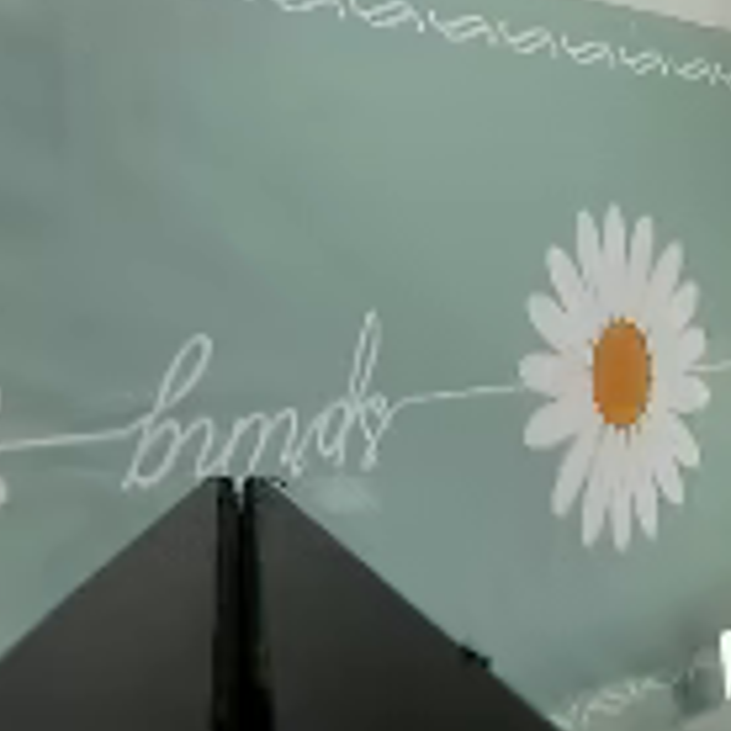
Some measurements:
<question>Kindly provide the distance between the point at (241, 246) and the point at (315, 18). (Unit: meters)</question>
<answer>0.07 m</answer>
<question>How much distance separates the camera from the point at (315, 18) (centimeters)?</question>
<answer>35 cm</answer>
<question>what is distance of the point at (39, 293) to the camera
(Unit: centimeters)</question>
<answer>29 cm</answer>
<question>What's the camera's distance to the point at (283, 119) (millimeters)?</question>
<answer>343 mm</answer>
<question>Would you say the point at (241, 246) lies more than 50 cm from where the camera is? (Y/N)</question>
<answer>N</answer>
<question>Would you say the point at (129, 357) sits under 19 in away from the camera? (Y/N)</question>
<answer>Y</answer>
